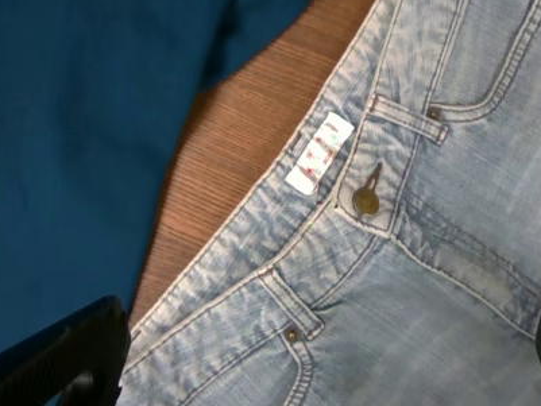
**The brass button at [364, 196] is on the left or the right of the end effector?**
right

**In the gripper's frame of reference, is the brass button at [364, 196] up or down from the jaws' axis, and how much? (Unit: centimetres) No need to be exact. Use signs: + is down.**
7

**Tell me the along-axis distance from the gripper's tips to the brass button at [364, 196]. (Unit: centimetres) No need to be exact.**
17

